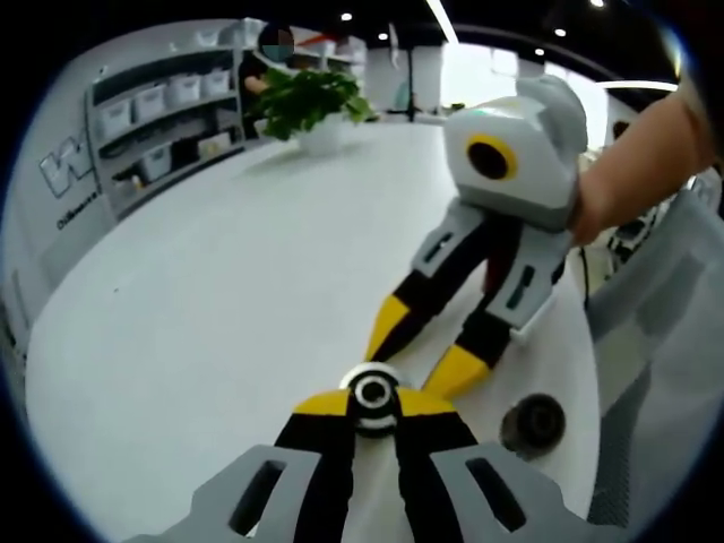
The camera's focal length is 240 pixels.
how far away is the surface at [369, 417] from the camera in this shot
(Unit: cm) 11.2 cm
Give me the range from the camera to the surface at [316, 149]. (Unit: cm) 63.3 cm
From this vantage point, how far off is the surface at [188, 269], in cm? 24.5 cm
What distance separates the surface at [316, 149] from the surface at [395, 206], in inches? 17.8 in
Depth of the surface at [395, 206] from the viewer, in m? 0.336 m
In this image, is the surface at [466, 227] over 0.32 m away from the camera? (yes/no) no
